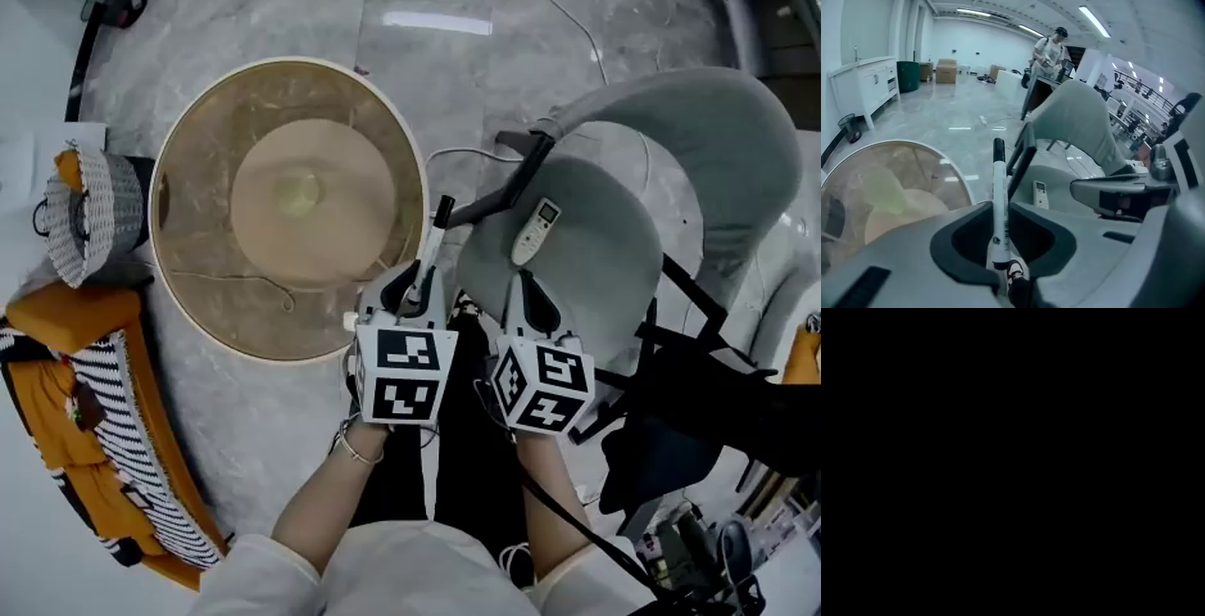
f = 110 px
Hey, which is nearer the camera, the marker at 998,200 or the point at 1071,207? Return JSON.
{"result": "marker at 998,200"}
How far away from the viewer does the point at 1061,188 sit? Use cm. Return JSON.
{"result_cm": 40.2}
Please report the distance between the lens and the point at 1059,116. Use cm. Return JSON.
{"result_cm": 42.2}
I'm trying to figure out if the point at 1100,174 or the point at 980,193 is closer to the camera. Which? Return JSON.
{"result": "point at 980,193"}
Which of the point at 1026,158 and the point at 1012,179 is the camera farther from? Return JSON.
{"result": "point at 1012,179"}
